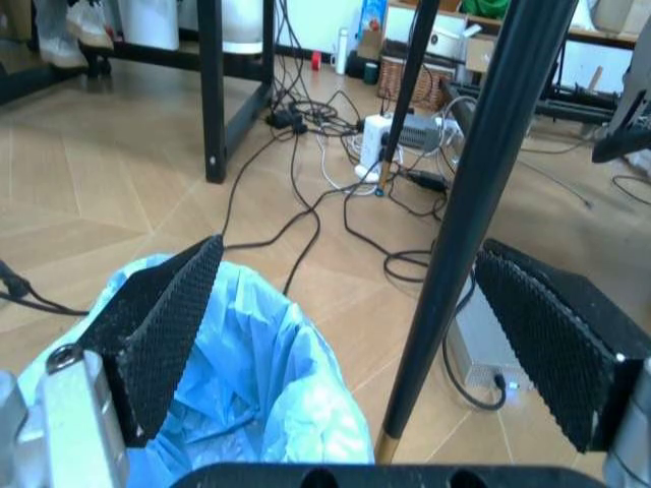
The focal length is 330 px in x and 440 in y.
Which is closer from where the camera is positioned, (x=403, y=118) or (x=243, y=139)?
(x=403, y=118)

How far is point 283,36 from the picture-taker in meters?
2.46

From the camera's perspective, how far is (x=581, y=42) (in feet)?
6.57

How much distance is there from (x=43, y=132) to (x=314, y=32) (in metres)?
1.80

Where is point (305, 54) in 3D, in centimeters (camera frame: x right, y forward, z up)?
(-15.2, 248.5, 109.0)

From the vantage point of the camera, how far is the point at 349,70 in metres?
2.30

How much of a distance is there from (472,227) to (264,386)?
248 mm

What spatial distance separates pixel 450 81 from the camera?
181.2cm

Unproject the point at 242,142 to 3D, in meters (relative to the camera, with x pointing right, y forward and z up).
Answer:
(-0.323, 1.278, 0.303)

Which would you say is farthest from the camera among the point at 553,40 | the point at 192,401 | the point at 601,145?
the point at 601,145

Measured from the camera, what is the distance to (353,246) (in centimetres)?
89.0

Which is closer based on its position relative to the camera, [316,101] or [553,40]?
[553,40]

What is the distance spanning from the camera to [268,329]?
334mm

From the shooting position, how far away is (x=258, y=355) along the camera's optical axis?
347mm

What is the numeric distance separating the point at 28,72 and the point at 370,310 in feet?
5.01

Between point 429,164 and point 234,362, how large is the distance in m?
1.19

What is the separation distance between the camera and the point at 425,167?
133.7cm

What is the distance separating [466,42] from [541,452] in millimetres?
1807

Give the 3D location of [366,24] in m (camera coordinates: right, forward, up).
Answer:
(0.277, 2.225, 1.126)

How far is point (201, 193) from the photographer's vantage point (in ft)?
3.21

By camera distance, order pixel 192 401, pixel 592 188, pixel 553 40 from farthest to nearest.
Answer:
pixel 592 188 → pixel 192 401 → pixel 553 40

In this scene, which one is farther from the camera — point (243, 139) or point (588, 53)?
point (588, 53)

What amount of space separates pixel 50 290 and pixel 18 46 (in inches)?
77.09
